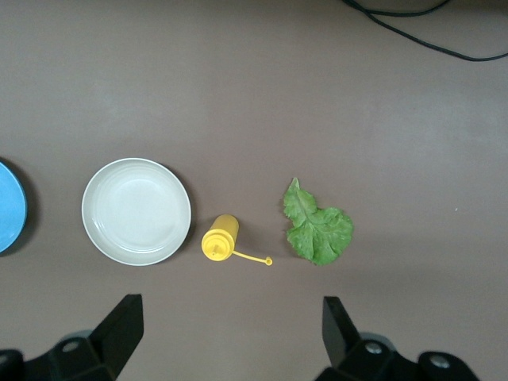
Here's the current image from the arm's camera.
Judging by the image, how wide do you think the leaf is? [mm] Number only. 90
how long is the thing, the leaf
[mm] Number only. 142
